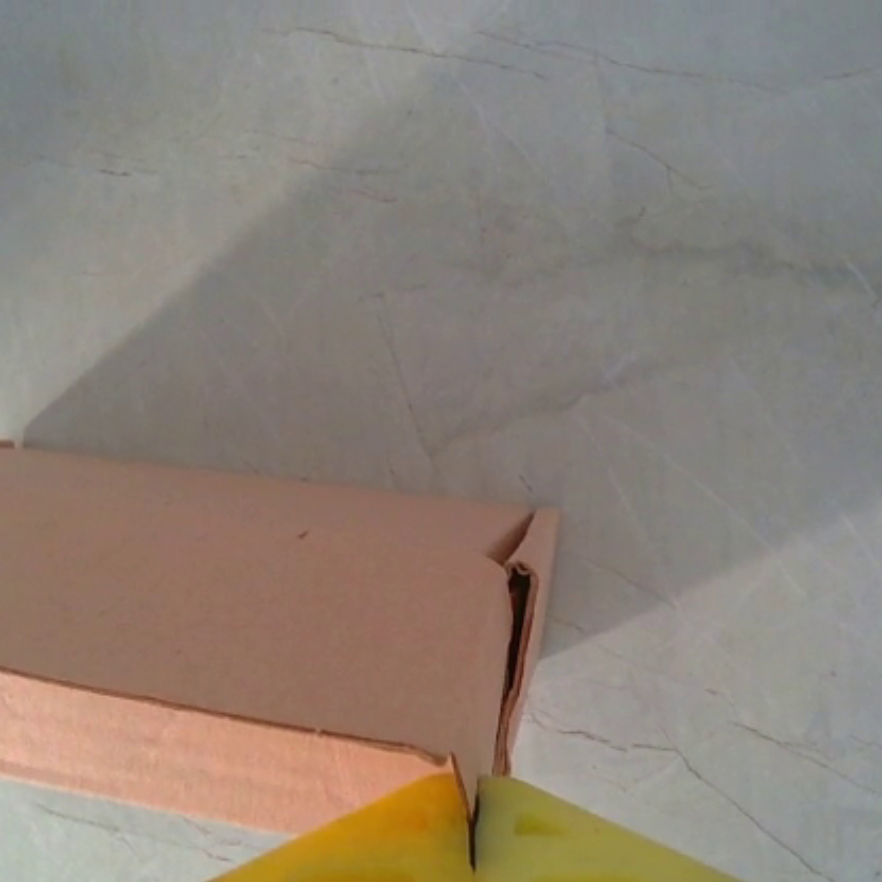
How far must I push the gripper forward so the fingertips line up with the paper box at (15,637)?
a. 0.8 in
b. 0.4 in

a.

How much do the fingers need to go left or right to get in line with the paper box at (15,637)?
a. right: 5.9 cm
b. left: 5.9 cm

b.

